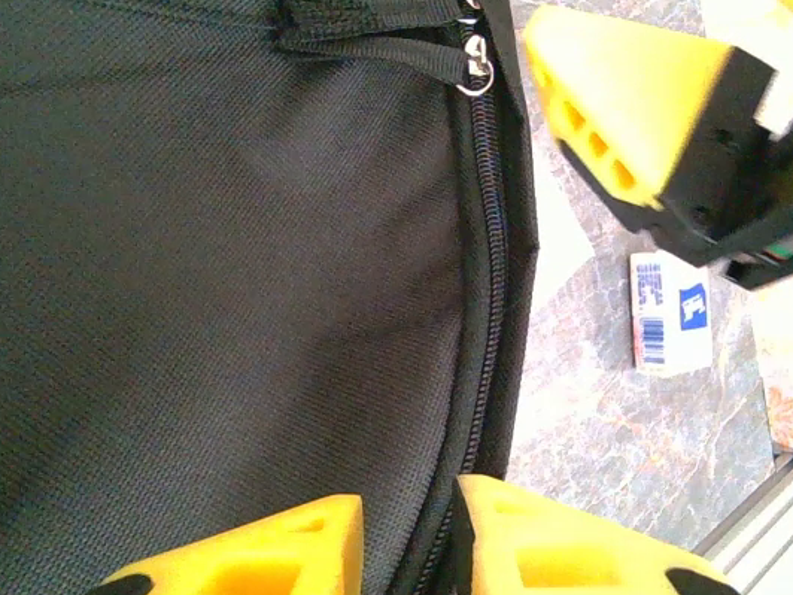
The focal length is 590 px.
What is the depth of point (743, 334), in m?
0.458
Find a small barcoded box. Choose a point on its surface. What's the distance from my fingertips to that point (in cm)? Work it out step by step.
Where the fingertips would meet: at (407, 507), depth ≈ 9.4 cm
Small barcoded box: at (670, 290), depth ≈ 35.6 cm
Ahead = object depth - fingertip depth = 35.6 - 9.4 = 26.2 cm
Right of the fingertips ≈ 16.3 cm
Down from the fingertips ≈ -3.5 cm
Total distance = √(ahead² + right² + down²) = √(26.2² + 16.3² + (-3.5)²) = 31.1 cm
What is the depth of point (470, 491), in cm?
8.5
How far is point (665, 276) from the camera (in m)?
0.356
